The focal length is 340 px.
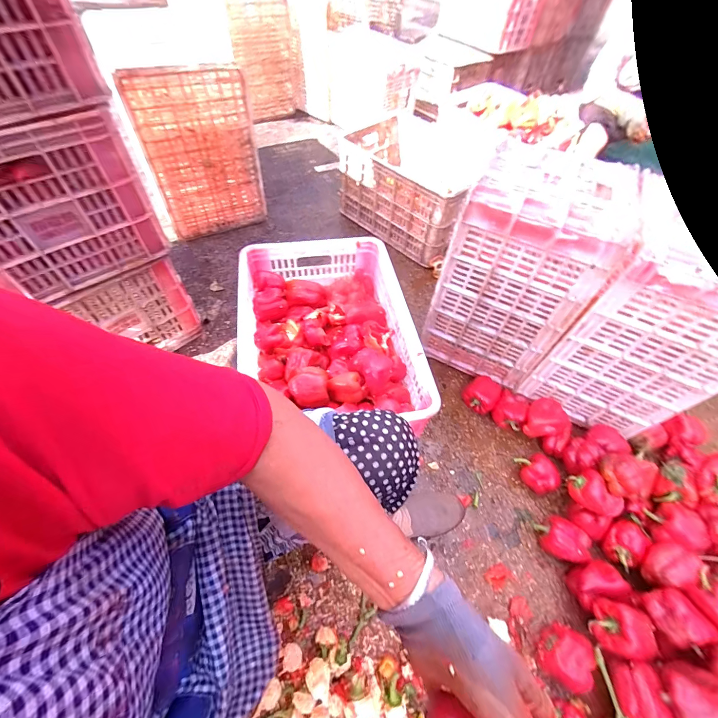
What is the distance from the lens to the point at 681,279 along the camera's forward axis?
1.825 ft

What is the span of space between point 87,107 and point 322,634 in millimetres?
1014

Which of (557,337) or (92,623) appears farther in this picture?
(557,337)

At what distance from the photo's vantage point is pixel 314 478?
0.27 meters

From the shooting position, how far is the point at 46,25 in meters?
0.48

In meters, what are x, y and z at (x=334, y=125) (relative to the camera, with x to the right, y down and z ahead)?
(-0.143, -1.381, 2.002)

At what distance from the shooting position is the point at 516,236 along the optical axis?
0.64 metres

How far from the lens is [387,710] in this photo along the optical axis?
0.57 metres

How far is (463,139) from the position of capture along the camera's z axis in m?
1.47

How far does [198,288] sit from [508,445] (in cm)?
110.2

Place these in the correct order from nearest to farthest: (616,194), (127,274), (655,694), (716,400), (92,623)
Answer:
(92,623) → (655,694) → (616,194) → (127,274) → (716,400)

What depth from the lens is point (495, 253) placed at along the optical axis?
689 millimetres

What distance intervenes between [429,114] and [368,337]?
79.79 inches

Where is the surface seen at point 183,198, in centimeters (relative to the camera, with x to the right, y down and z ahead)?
(-62.4, -57.0, 120.3)

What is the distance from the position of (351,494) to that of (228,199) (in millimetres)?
1326

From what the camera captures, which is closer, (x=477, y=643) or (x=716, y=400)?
(x=477, y=643)

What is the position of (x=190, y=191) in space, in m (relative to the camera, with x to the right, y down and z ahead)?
(-0.595, -0.591, 1.193)

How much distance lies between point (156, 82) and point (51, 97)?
0.54 m

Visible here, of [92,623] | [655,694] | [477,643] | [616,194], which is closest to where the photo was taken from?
[92,623]

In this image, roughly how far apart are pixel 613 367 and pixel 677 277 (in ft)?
0.78

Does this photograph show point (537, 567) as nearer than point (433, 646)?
No

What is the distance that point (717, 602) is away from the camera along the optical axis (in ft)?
1.90

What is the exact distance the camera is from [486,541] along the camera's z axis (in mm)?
759
